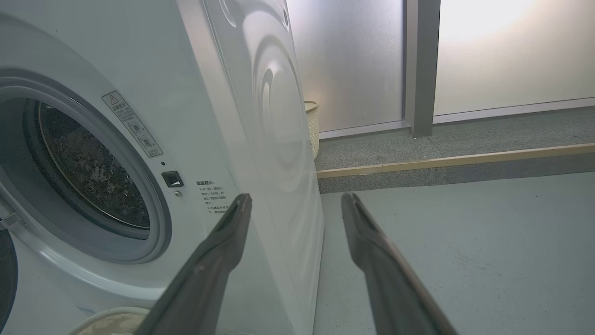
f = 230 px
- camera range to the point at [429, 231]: 74.0cm.
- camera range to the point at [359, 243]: 8.4cm.
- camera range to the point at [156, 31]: 18.9cm.
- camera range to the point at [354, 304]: 58.3cm.
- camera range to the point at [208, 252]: 7.4cm.
